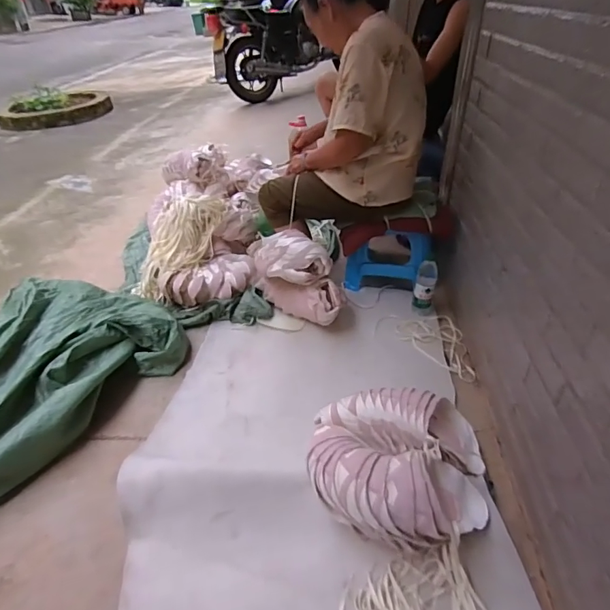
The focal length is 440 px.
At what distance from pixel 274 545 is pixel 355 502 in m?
0.233

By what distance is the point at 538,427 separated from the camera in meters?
0.884

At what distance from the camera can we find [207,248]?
1.597 m

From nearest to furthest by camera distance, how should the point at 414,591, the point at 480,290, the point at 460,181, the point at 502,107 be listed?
the point at 414,591 → the point at 502,107 → the point at 480,290 → the point at 460,181

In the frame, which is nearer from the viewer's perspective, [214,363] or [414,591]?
[414,591]

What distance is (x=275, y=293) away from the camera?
1.526 metres

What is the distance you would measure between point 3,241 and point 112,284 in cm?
108.5

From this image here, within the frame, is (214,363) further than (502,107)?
Yes

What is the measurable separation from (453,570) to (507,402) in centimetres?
39.6

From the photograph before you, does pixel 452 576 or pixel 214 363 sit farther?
pixel 214 363

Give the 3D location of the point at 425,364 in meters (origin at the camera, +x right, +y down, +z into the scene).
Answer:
(0.351, 0.174, 1.277)

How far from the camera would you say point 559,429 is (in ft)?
2.593

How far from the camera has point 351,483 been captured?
2.717ft

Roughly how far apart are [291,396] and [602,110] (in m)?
0.933

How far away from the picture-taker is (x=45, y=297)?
4.444 ft

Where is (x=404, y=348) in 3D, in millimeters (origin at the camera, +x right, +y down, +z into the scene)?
(305, 132, 1337)

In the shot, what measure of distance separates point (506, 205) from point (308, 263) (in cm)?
55.3

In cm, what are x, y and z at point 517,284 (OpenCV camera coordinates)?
(48.3, -4.6, 99.1)

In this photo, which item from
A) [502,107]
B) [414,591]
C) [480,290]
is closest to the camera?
[414,591]

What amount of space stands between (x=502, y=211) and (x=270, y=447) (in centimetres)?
83.2

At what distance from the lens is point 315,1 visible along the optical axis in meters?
1.276

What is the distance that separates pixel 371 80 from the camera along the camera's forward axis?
46.60 inches

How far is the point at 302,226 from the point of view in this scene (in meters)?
1.525
